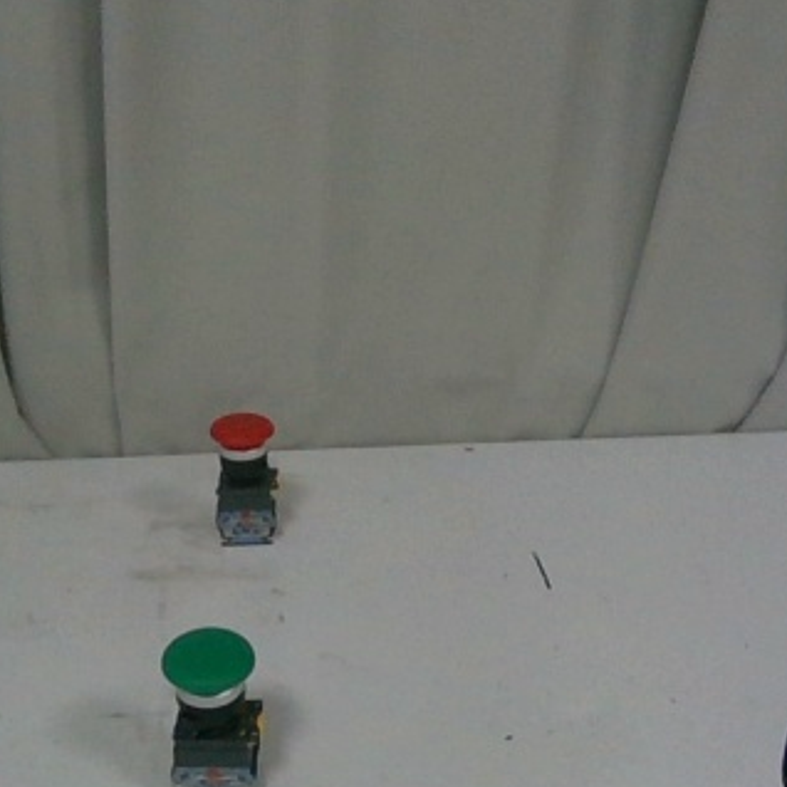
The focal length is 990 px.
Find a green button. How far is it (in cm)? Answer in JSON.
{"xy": [206, 659], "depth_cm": 39.9}
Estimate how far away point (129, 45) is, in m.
0.54
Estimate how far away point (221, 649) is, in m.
0.40
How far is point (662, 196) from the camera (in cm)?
59.8
